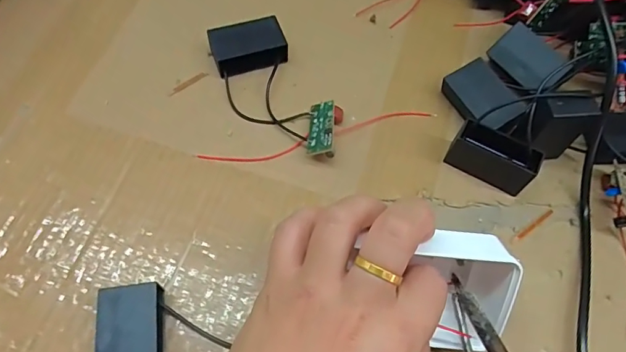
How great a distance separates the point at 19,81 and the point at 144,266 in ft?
0.51

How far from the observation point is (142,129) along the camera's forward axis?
0.28 metres

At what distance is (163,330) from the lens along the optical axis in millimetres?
229

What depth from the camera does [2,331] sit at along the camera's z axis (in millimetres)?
224

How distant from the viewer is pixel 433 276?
0.627 ft

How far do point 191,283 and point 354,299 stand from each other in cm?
10.8

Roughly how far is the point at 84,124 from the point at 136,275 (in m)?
0.11

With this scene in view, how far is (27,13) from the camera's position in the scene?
32.2 cm

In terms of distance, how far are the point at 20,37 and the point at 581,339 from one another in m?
0.39

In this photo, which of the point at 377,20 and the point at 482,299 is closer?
the point at 482,299

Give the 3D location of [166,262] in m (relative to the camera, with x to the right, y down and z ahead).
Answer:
(-0.079, 0.047, 0.244)

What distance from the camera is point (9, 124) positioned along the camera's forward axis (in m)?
0.28

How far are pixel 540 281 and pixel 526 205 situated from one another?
45 millimetres

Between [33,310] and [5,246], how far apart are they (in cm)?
4.2

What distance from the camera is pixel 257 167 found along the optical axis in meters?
0.28

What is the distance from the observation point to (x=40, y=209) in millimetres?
255

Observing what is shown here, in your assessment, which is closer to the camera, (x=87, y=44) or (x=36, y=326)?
(x=36, y=326)

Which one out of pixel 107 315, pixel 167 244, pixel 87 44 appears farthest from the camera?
pixel 87 44

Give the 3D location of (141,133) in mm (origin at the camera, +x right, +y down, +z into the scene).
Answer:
(-108, -27, 283)

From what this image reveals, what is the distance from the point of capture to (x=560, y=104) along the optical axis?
0.25 metres

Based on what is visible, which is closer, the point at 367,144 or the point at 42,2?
the point at 367,144

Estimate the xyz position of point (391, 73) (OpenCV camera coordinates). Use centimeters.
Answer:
(5.4, -7.1, 31.4)

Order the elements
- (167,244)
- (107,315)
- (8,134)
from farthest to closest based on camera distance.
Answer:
(8,134), (167,244), (107,315)
